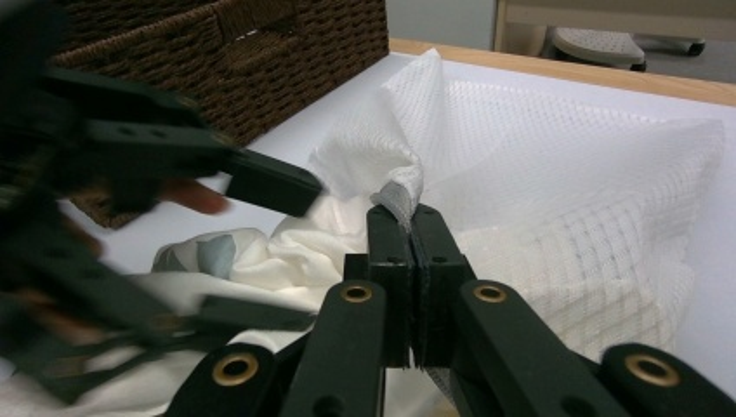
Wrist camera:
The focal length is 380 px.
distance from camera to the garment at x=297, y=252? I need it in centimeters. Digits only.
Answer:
14.6
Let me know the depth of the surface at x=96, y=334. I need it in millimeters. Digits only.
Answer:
108
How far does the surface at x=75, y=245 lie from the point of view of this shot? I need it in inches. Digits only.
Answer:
4.3
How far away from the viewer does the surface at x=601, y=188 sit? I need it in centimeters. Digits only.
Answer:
24.6
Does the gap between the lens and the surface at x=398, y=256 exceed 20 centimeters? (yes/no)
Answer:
no
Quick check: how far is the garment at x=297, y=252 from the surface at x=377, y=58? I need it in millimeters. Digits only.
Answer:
364
